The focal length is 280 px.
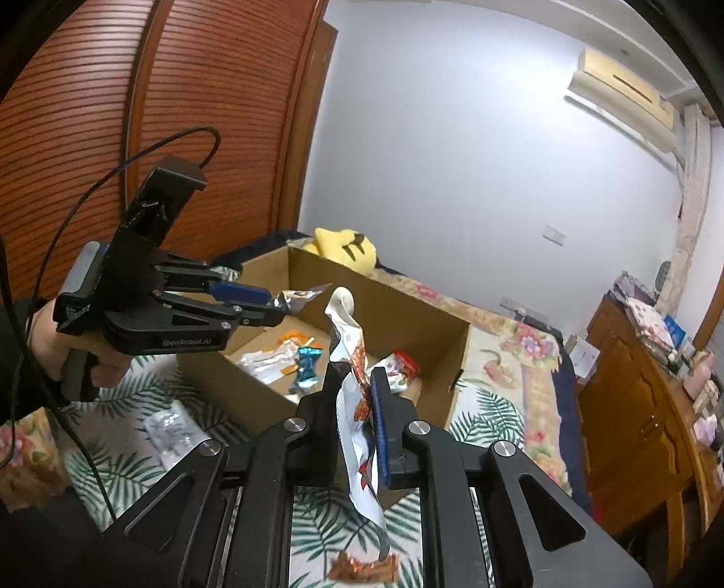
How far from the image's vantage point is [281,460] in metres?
0.065

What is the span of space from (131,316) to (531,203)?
6.631 feet

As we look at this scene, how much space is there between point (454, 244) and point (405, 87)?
4.015 ft

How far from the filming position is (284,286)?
458 mm

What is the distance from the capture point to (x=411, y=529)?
0.214m

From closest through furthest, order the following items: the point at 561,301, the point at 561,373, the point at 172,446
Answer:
the point at 172,446, the point at 561,373, the point at 561,301

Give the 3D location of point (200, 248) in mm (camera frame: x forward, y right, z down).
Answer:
(921, -582, -195)

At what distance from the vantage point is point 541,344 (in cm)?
105.6

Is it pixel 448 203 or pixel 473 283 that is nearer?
pixel 448 203

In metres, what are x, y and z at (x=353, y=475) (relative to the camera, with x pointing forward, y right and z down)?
(0.090, 0.000, 0.067)

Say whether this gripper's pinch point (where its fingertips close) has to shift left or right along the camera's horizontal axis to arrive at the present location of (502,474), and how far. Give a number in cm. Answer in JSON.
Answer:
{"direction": "right", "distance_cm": 3.7}

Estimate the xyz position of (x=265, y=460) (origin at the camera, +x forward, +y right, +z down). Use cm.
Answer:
(6.4, -2.4, 4.3)

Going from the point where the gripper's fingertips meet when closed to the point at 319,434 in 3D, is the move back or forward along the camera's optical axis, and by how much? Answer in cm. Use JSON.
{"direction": "back", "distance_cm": 5.1}

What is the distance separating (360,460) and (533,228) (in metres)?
1.993

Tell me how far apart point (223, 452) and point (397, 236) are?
209.3cm

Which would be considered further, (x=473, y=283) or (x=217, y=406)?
(x=473, y=283)

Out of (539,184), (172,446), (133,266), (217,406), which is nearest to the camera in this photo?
(133,266)

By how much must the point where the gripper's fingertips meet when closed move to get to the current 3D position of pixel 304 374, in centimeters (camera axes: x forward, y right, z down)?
(22.4, -6.7, 6.1)

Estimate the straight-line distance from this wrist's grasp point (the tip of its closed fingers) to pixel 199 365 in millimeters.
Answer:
211

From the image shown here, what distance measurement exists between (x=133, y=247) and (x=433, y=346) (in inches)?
14.70

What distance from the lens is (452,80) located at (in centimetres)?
137.6

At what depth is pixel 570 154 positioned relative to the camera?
1.236 metres

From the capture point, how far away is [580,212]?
1357 millimetres

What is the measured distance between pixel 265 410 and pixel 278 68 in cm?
118.7

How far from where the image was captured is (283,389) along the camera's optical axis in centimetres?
34.6

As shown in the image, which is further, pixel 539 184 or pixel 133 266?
pixel 539 184

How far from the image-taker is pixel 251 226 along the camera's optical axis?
1140 millimetres
